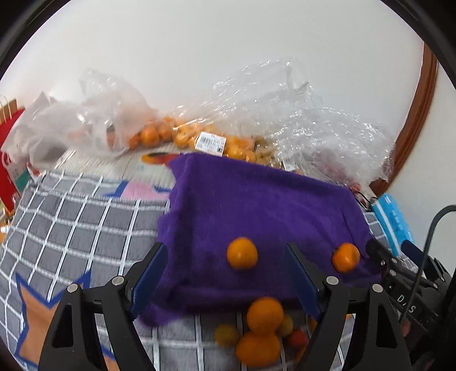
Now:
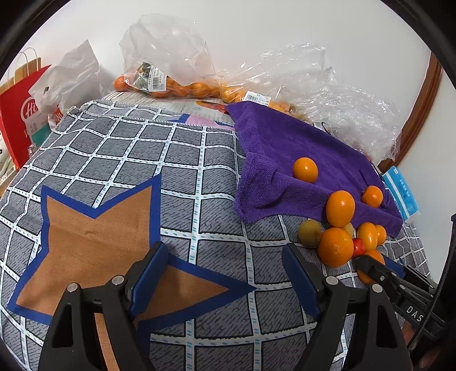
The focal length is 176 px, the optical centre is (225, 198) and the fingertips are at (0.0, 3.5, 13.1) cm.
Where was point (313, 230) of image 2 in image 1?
[228, 337]
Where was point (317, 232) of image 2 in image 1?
[232, 339]
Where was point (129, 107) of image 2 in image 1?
[75, 177]
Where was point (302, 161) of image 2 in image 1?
[236, 245]
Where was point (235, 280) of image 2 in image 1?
out of view
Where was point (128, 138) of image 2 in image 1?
[70, 222]
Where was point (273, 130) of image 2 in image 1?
[220, 188]
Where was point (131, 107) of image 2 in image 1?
[76, 176]
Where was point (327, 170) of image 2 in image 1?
[288, 232]
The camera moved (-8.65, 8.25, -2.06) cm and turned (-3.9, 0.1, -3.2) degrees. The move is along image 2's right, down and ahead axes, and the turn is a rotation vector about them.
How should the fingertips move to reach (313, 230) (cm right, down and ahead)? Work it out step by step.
Same point in image 1: (228, 337)
Lens distortion: too large to triangulate
Depth by eye ≈ 14.4 cm
Right of the camera ≈ 8.1 cm
Down from the camera ≈ 2.9 cm
From the fingertips = (right, down, depth) - fingertips = (8.1, 2.9, 14.4) - (0.0, 3.5, 13.1) = (8.1, -0.6, 1.3) cm
Between the fingers? no
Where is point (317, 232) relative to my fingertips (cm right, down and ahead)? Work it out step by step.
Same point in image 1: (232, 339)
Lens distortion: too large to triangulate
Depth by eye ≈ 14.4 cm
Right of the camera ≈ 8.6 cm
Down from the camera ≈ 3.1 cm
From the fingertips = (right, down, depth) - fingertips = (8.6, 3.1, 14.4) - (0.0, 3.5, 13.1) = (8.6, -0.4, 1.3) cm
Between the fingers? no
